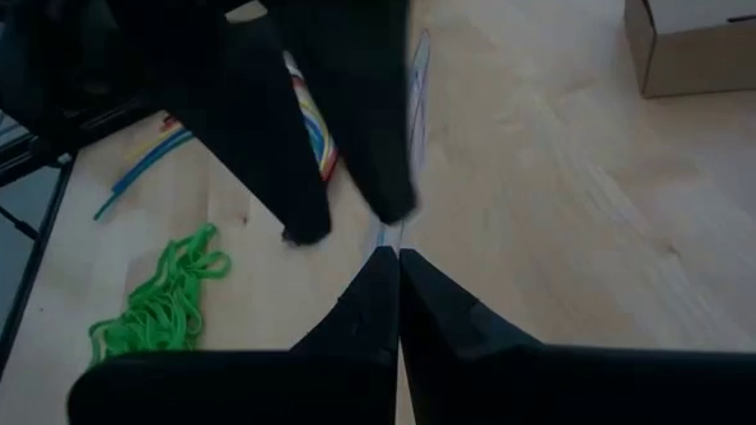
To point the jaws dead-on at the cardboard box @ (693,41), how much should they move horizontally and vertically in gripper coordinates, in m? Right 0.199m and up 0.057m
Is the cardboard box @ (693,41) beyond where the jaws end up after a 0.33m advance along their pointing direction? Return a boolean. False
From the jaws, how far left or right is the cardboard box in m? Right 0.199m
